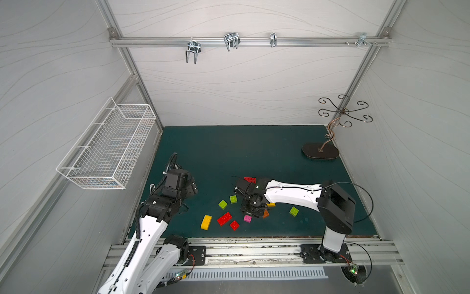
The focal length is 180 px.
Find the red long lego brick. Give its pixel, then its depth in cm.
(223, 220), 82.6 cm
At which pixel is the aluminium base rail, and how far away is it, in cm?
(227, 252), 76.2 cm
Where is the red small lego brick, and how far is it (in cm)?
(234, 225), 81.3 cm
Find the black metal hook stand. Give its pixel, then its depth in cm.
(314, 150), 110.0 cm
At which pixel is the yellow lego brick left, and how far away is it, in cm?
(207, 219), 83.2 cm
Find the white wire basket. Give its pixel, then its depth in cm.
(106, 153), 69.9 cm
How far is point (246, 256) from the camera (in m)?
0.763
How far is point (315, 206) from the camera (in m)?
0.490
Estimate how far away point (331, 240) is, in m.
0.594
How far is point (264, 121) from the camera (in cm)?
123.4
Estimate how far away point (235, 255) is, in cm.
76.6
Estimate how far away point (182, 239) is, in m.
0.673
